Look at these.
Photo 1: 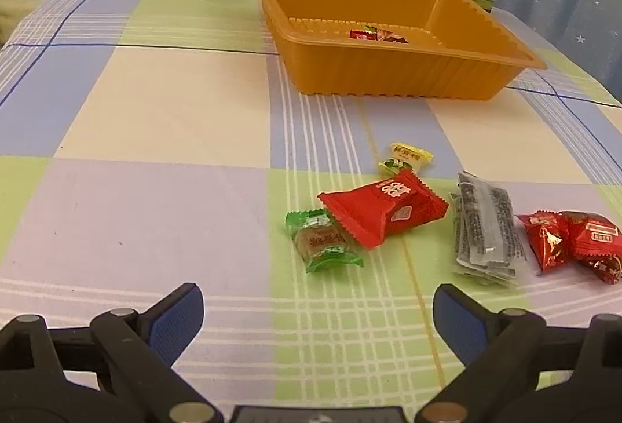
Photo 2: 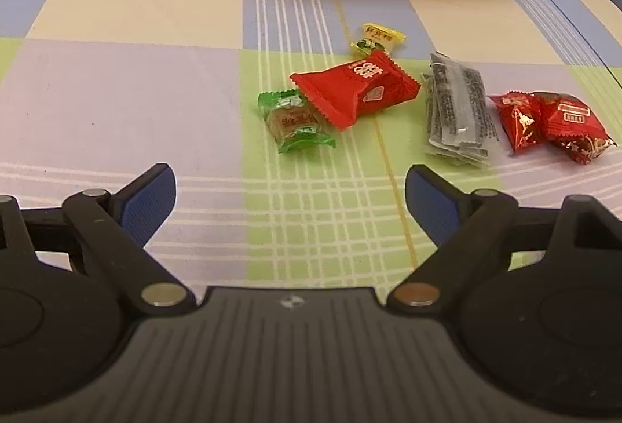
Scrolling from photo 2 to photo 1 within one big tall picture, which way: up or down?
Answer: Up
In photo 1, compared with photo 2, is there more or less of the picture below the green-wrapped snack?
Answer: Less
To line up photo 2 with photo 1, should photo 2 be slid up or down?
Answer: Down
